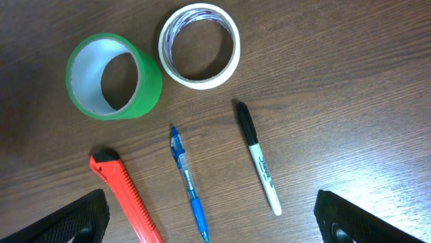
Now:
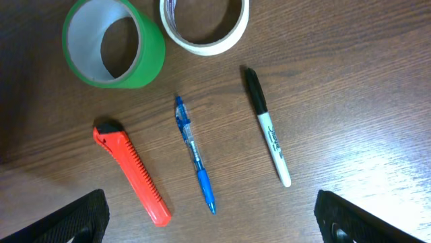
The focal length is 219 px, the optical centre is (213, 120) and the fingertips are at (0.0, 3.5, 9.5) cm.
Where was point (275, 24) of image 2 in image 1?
[264, 62]
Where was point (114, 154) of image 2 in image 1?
[109, 182]
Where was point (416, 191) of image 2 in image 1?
[401, 219]
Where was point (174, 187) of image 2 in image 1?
[168, 216]
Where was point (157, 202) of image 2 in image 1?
[151, 230]
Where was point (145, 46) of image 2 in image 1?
[143, 82]
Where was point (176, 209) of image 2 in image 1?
[170, 238]
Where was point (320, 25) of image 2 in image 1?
[305, 65]
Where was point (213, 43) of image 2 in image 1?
[206, 79]
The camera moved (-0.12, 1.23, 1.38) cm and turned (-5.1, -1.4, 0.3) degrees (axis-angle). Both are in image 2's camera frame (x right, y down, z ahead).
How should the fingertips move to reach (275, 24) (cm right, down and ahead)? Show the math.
Same point in image 1: (264, 62)
Lens distortion: small
With the camera's turn undone = (264, 62) rotated by (5.1, 1.4, -0.3) degrees = (271, 40)
Disparity in y = 40 - 24 = 16 px
Pixels from centre = 40 - 120 = -80 px
Depth = (focal length * move down - pixels from centre * move ahead) / disparity = (219 * 1.23 - (-80) * 1.38) / 16 = (269.37 - (-110.4)) / 16 = 379.77 / 16 = 23.7 cm
Right of the camera = (x - centre x) * depth / focal length = (275 - 213) * 23.7 / 219 = 6.7 cm
Down from the camera = (y - centre y) * depth / focal length = (24 - 120) * 23.7 / 219 = -10.4 cm
Offset = (right, down, depth) - fingertips = (6.7, -10.4, 23.7) - (0.0, 3.5, 9.5) = (6.7, -13.9, 14.2) cm
Would the fingertips close on that exact spot? no
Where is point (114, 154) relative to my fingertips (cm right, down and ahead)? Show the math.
Same point in image 1: (109, 182)
Lens distortion: small
With the camera's turn undone = (109, 182) rotated by (5.1, 1.4, -0.3) degrees = (118, 161)
Disparity in y = 161 - 154 = 7 px, too small to triangulate
Estimated depth ≈ 26.5 cm
Right of the camera = (x - centre x) * depth / focal length = (114 - 213) * 26.5 / 219 = -12.0 cm
Down from the camera = (y - centre y) * depth / focal length = (154 - 120) * 26.5 / 219 = 4.1 cm
Offset = (right, down, depth) - fingertips = (-12.0, 4.1, 26.5) - (0.0, 3.5, 9.5) = (-12.0, 0.6, 17.0) cm
Would the fingertips close on that exact spot? no
